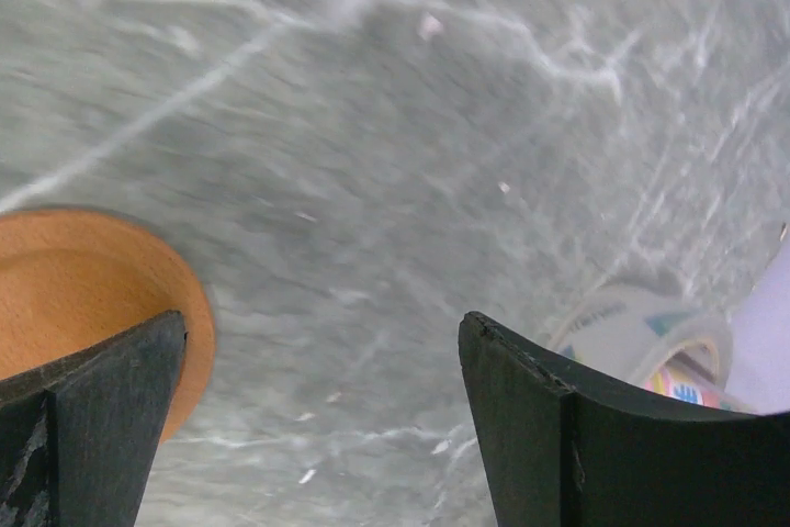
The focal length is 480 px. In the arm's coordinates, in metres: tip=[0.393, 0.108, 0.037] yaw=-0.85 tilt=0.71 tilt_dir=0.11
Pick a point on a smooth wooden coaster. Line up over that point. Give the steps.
Smooth wooden coaster: at (40, 280)
Where the gripper would land: (286, 289)
Gap right in the picture ≈ -0.076 m
Gap up in the picture ≈ 0.017 m
Picture right, in the arm's axes = (cos(yaw), sin(yaw)) = (cos(-0.85), sin(-0.85)) = (0.660, -0.751)
Picture up, in the arm's axes = (-sin(yaw), cos(yaw)) = (0.751, 0.660)
Move = gap right * picture right + gap up * picture up = -0.076 * (0.660, -0.751) + 0.017 * (0.751, 0.660) = (-0.037, 0.068) m
New position = tip + move = (0.393, 0.108) + (-0.037, 0.068) = (0.356, 0.176) m
Distance to move = sqrt((-0.037)^2 + 0.068^2) = 0.077 m
Lined up to begin with (within 0.02 m)? 0.077 >= 0.02, so no
